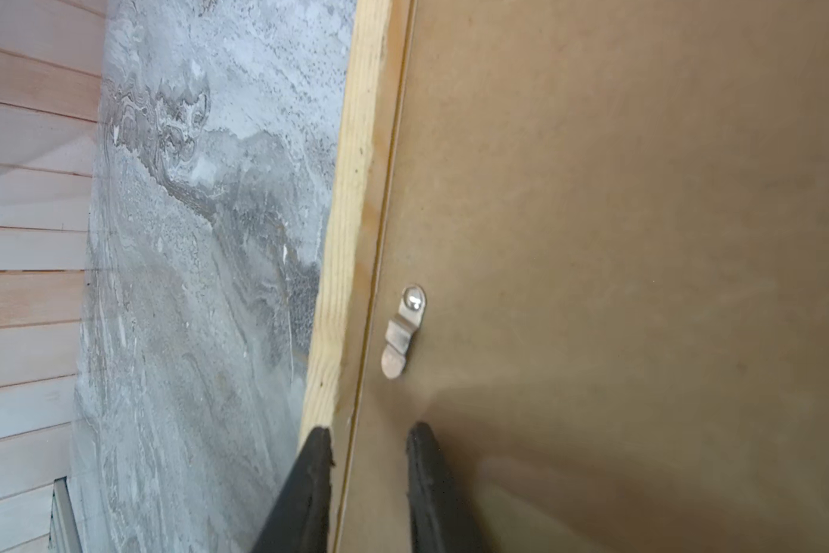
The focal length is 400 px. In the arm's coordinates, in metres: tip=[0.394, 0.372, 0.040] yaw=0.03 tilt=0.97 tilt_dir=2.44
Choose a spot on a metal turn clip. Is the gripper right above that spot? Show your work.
Metal turn clip: at (400, 332)
Going straight down, the gripper lands at: (397, 433)
Gap right in the image ~ 0.002 m
Gap up in the image ~ 0.024 m
Image right, in the arm's axes = (cos(yaw), sin(yaw)) = (cos(0.03), sin(0.03)) = (1.000, 0.030)
Image up, in the arm's axes = (-sin(yaw), cos(yaw)) = (-0.030, 1.000)
Move = gap right * image right + gap up * image up = 0.002 * (1.000, 0.030) + 0.024 * (-0.030, 1.000) = (0.001, 0.024) m
Target = tip + move = (0.394, 0.372) + (0.001, 0.024) = (0.395, 0.396) m
Distance to move = sqrt(0.001**2 + 0.024**2) = 0.024 m
Lined up (within 0.02 m)? 0.024 >= 0.02, so no
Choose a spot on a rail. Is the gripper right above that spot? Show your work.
Rail: at (356, 116)
Going straight down, the gripper lands at: (397, 433)
Gap right in the image ~ -0.008 m
Gap up in the image ~ 0.079 m
Image right, in the arm's axes = (cos(yaw), sin(yaw)) = (cos(0.03), sin(0.03)) = (1.000, 0.030)
Image up, in the arm's axes = (-sin(yaw), cos(yaw)) = (-0.030, 1.000)
Move = gap right * image right + gap up * image up = -0.008 * (1.000, 0.030) + 0.079 * (-0.030, 1.000) = (-0.010, 0.079) m
Target = tip + move = (0.394, 0.372) + (-0.010, 0.079) = (0.384, 0.451) m
Distance to move = sqrt((-0.010)**2 + 0.079**2) = 0.080 m
Lined up (within 0.02 m)? 0.080 >= 0.02, so no
